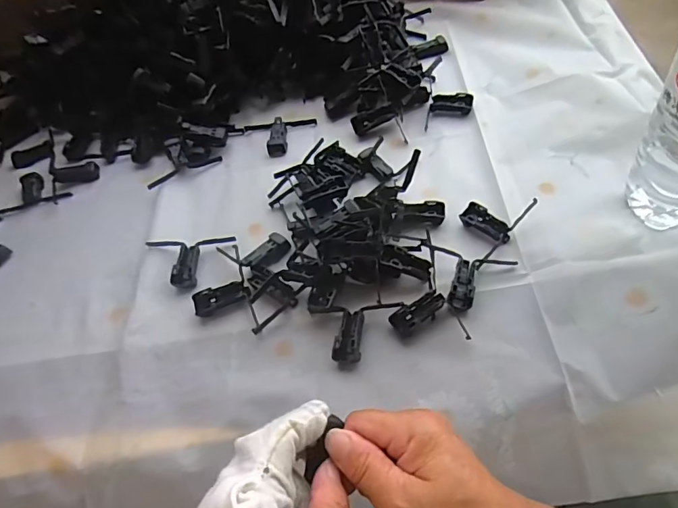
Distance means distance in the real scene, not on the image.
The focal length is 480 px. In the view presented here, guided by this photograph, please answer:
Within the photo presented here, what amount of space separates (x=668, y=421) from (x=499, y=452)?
122 mm

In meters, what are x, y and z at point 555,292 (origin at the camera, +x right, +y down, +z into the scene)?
(0.178, 0.031, 0.384)

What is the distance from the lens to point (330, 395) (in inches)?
14.66

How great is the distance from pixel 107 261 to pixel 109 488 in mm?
215

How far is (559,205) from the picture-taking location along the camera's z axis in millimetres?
435

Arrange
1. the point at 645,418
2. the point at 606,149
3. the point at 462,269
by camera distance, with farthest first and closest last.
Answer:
the point at 606,149 → the point at 462,269 → the point at 645,418

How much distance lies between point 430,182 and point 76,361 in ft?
1.188

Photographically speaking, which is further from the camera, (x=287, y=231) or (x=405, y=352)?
(x=287, y=231)

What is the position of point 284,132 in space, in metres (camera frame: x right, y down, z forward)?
(-0.061, -0.137, 0.551)

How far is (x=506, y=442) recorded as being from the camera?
1.095 feet

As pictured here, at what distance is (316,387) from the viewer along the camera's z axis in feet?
1.241

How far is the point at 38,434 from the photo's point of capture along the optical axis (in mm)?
391

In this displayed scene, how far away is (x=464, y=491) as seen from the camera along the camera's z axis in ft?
0.789

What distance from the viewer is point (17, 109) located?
2.123 ft

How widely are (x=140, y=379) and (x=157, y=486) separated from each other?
0.280ft

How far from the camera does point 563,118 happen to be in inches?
19.41

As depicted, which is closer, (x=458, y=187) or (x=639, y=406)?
(x=639, y=406)

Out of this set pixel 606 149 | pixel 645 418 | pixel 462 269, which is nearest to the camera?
pixel 645 418

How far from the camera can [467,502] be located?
0.239m

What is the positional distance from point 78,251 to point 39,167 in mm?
157

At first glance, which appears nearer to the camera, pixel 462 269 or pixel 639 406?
pixel 639 406

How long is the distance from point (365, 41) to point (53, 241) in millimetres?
397

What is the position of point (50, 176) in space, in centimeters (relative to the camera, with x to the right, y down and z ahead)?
(-32.5, -8.8, 57.4)
